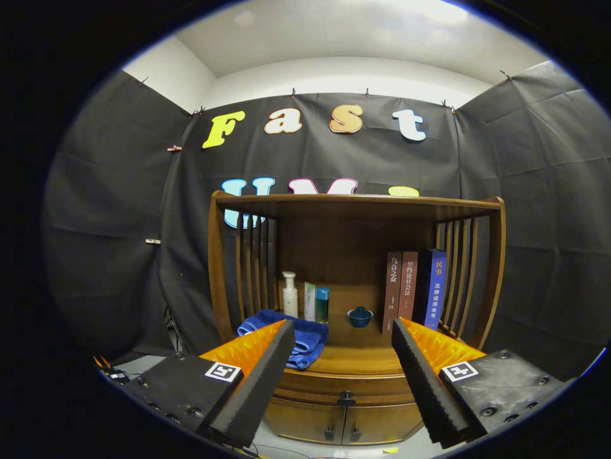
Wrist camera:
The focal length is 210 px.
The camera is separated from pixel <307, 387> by 324 millimeters.
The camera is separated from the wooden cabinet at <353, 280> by 660 millimeters.
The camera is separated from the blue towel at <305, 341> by 383 millimeters.
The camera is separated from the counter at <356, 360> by 363 millimeters.
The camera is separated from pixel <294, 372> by 329 millimeters.
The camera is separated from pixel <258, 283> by 575 millimeters.
